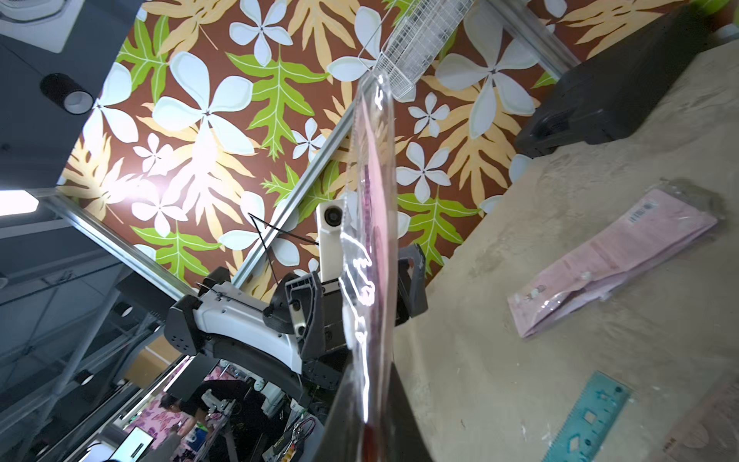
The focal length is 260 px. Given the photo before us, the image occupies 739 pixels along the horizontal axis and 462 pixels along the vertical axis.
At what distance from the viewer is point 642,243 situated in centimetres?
27.3

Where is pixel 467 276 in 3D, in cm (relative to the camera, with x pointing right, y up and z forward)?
(20.9, -9.1, 54.5)

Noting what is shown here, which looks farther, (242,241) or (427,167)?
(242,241)

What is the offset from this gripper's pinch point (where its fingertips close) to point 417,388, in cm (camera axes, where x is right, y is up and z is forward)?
(8.8, -21.4, 36.9)

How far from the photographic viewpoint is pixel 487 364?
36.5 centimetres

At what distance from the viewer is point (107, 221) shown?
725 millimetres

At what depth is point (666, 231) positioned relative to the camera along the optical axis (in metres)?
0.260

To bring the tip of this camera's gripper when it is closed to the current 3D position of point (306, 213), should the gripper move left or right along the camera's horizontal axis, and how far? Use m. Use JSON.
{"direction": "left", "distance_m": 0.167}

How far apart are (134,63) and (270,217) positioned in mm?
478

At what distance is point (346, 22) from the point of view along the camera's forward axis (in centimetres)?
61.1

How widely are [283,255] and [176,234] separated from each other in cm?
30.3

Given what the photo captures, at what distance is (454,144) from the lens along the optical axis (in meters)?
0.664

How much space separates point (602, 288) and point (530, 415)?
0.501 ft

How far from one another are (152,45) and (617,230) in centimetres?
98.0

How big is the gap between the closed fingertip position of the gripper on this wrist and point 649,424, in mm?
257

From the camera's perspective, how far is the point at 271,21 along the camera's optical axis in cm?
61.5

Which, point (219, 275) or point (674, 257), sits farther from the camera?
point (219, 275)

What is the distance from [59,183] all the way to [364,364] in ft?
3.486

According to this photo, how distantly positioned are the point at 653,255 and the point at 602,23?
47.6 centimetres

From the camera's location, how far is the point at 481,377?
359 millimetres

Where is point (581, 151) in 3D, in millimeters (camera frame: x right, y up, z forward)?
(392, 135, 473)

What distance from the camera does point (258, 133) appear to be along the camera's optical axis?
2.183ft

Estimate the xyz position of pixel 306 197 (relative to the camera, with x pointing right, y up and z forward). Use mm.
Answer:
(-163, 81, 695)

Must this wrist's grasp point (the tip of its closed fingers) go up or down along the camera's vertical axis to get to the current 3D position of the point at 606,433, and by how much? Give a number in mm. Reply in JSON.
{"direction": "down", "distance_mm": 108}

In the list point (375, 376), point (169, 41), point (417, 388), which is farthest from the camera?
point (169, 41)

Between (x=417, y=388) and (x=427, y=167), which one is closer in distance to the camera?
(x=417, y=388)

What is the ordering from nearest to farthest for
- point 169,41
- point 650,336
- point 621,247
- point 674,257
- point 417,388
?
point 650,336 → point 674,257 → point 621,247 → point 417,388 → point 169,41
